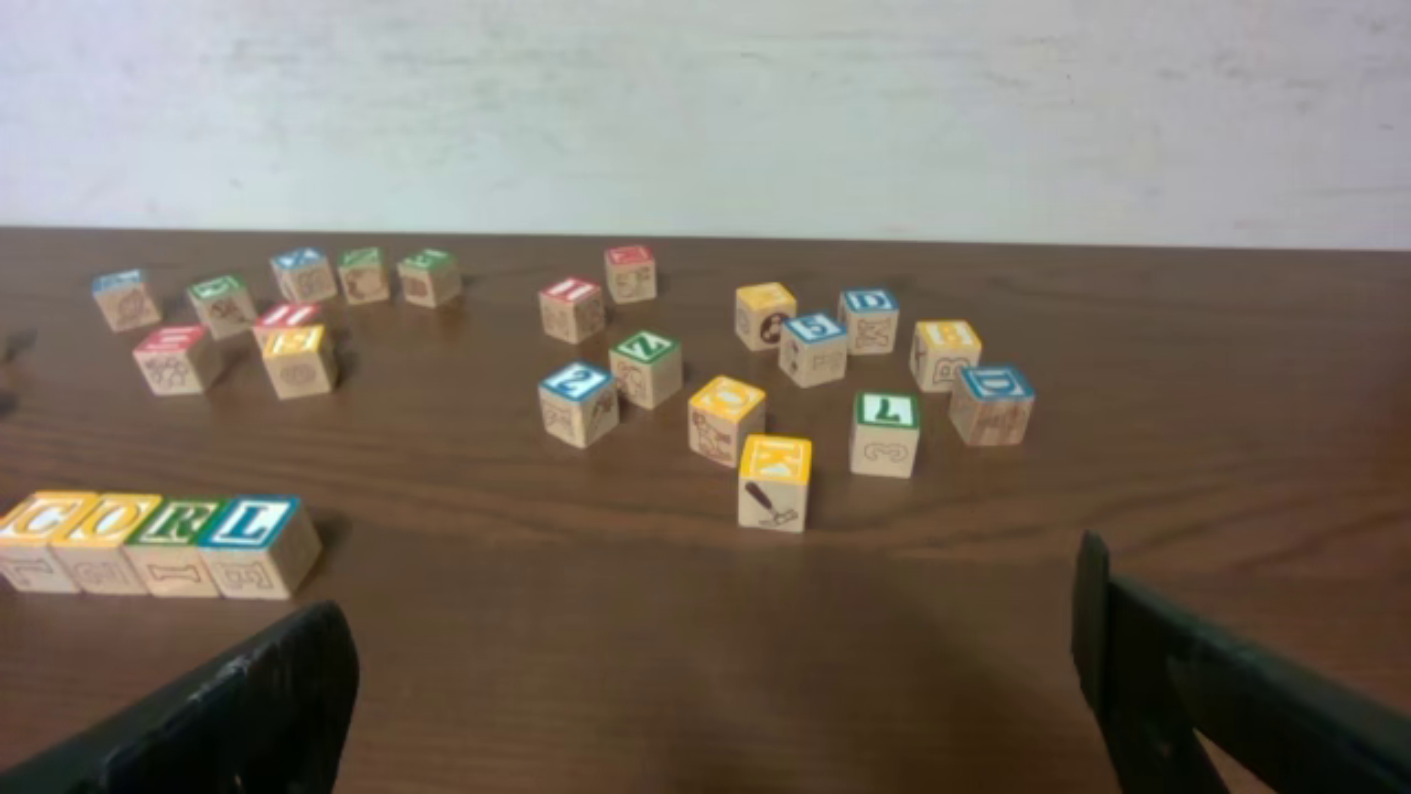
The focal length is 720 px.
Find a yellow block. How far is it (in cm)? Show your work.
Position in the image: (777, 459)
Endpoints: (744, 455), (810, 462)
Size in pixels = sqrt((810 - 744)^2 + (462 - 455)^2) = 66 px
Real size: about 2.9 cm
Distance from the camera = focal length * real size / size in pixels = 720 * 2.9 / 66 = 31.6 cm
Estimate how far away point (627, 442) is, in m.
0.38
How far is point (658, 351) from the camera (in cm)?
39.5
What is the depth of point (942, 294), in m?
0.51
